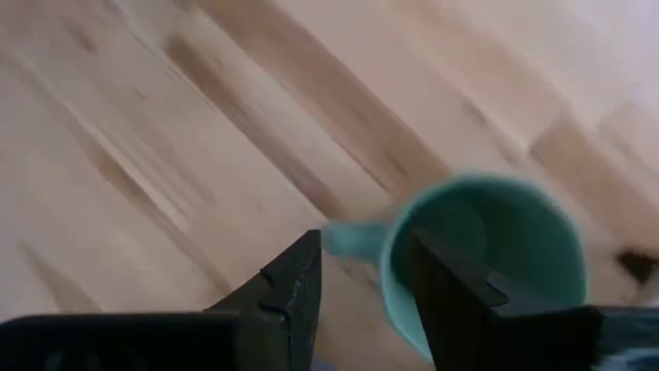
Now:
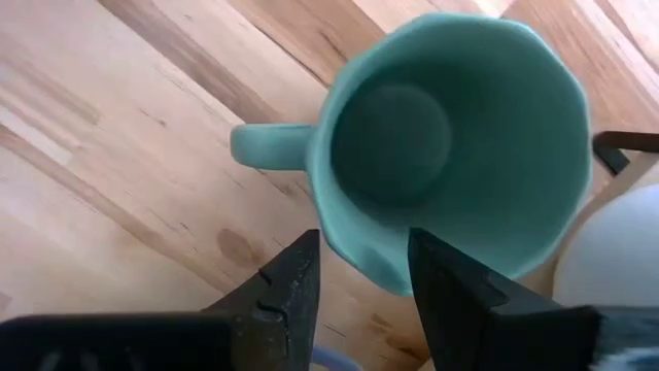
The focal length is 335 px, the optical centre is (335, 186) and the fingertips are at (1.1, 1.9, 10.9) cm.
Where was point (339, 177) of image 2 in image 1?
[398, 275]
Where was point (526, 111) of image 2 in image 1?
[538, 236]
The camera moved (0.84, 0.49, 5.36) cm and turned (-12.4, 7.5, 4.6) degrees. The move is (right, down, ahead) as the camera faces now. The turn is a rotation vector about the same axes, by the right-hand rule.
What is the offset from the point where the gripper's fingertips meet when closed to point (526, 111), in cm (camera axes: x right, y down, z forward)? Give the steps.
Same point in image 1: (538, 236)
Lens distortion: small
Corrected for the turn = (538, 236) rotated by (12.4, -7.5, -4.6) degrees = (482, 149)
Shift in x = 482 - 526 = -44 px
Pixels from centre = 482 - 335 = 147 px
Depth = (focal length × move right - pixels from centre × move ahead) / shift = (335 × 0.84 - 147 × 5.36) / (-44) = (281.4 - 787.92) / (-44) = -506.52 / (-44) = 11.5 cm
Right of the camera = (x - centre x) × depth / focal length = (526 - 335) × 11.5 / 335 = 6.6 cm
Down from the camera = (y - centre y) × depth / focal length = (111 - 186) × 11.5 / 335 = -2.6 cm
From the fingertips = (right, down, depth) - fingertips = (6.6, -2.6, 11.5) - (1.1, 1.9, 10.9) = (5.5, -4.5, 0.6) cm
Between the fingers? no
